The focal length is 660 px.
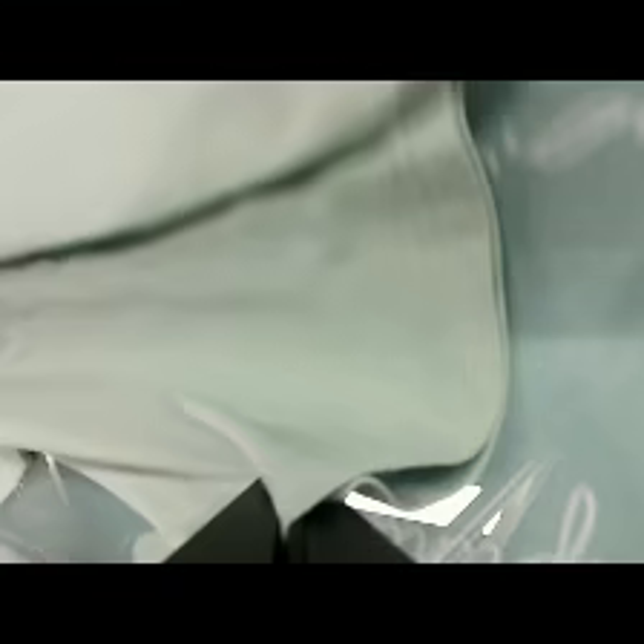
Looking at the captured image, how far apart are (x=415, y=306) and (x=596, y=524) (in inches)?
3.31

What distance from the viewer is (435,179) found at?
0.19m

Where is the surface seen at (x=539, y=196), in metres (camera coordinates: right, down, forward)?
(0.067, -0.042, 0.171)

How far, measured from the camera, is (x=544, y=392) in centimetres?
19.1

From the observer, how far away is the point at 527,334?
0.19m

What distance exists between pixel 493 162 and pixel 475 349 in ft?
0.18

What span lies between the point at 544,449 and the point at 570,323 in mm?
42

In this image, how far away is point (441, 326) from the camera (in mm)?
202

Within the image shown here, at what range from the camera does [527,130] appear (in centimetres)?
16.6

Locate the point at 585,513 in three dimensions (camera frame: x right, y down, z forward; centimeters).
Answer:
(9.1, 4.6, 19.8)

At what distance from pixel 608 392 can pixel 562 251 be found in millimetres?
41

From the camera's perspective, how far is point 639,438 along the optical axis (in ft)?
0.58

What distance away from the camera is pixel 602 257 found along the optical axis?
0.17 m

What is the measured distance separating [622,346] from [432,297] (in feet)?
0.18

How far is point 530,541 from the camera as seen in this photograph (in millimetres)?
213

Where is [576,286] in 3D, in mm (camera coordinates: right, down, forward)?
(78, -19, 174)

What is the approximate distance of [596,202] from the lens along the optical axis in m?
0.16
